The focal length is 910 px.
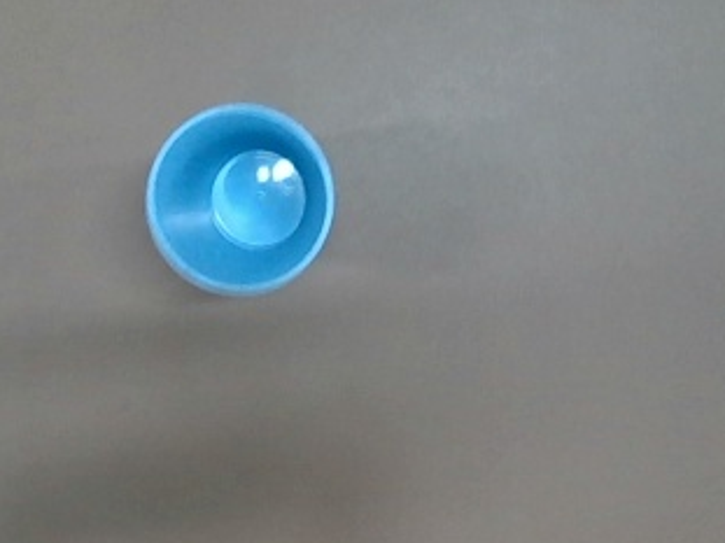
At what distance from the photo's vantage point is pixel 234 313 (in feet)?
1.682

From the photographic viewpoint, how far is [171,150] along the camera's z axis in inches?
15.76

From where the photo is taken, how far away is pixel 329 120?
50.5cm

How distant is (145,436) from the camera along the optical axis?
20.37 inches

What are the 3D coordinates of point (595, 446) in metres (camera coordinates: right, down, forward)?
(0.136, 0.103, 0.526)

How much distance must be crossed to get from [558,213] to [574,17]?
0.106 metres

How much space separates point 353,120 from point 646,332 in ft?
0.677

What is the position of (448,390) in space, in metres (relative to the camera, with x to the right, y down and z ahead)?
(0.049, 0.069, 0.521)

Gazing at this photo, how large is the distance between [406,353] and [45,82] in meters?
0.251

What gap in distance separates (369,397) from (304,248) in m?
0.130

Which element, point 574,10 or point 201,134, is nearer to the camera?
point 201,134

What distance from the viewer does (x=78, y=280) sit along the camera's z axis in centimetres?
50.8

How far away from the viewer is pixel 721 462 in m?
0.529

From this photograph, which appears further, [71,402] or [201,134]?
[71,402]

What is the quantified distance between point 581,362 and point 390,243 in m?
0.130

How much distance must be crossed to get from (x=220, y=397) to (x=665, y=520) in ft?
0.897

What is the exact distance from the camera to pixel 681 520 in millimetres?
532

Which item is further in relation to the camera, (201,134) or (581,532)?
(581,532)

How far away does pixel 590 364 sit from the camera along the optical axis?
522mm

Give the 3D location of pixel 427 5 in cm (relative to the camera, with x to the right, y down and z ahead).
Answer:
(3.5, -14.4, 50.1)

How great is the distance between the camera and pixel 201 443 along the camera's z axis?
1.703 ft
